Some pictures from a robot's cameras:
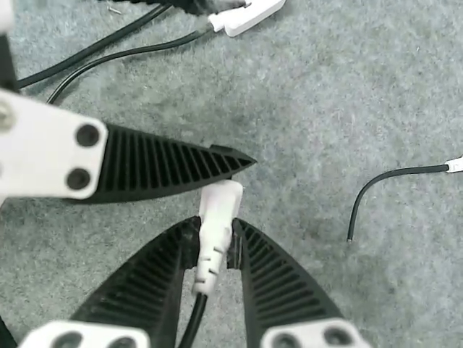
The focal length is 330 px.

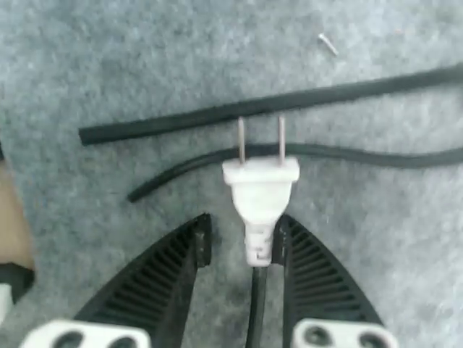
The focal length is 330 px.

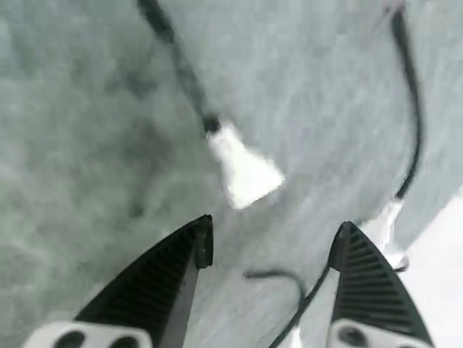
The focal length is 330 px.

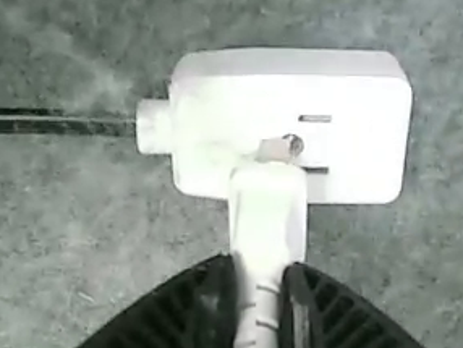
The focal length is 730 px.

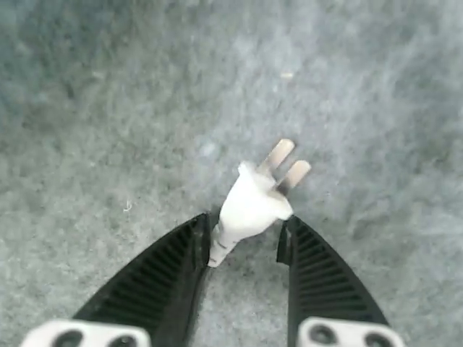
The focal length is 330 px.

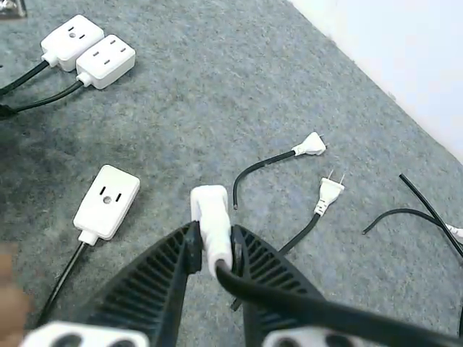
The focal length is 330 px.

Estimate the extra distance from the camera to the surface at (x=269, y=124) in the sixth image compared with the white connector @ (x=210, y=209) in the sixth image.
215 millimetres
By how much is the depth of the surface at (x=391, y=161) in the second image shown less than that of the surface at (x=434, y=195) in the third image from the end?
56 millimetres
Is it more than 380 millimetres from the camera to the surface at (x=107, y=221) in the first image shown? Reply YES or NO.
NO
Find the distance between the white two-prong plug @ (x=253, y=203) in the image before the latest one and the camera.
112 millimetres
